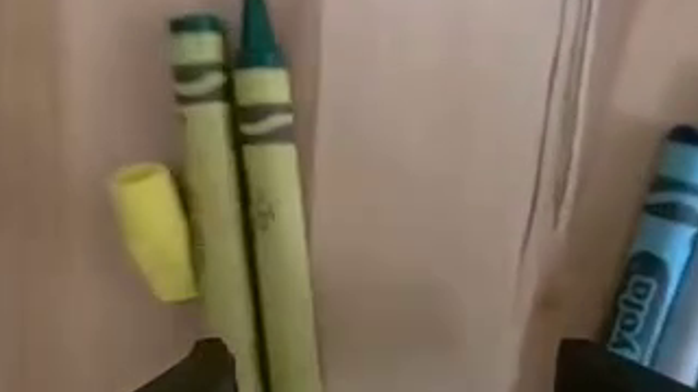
After a horizontal mirror of the image, is the yellow stub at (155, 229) found to the left or right of the yellow-green crayon at (262, 75)?
Options: right | left
Answer: right
If the yellow stub were shoved to the left across the picture, would it head toward the middle or the edge?
Options: the middle | the edge
Answer: the edge
If a robot wrongly reported which side of the yellow-green crayon at (262, 75) the blue crayon at (692, 157) is on, what did it report, left or right?
Options: left | right
Answer: left
To move the blue crayon at (692, 157) farther from the frame's centre, would a right or left pan of the camera help?
Options: left | right
Answer: left
Which of the blue crayon at (692, 157) or the yellow-green crayon at (262, 75) survives longer if the picture is cropped upward from its bottom?
Options: the yellow-green crayon | the blue crayon
Answer: the yellow-green crayon
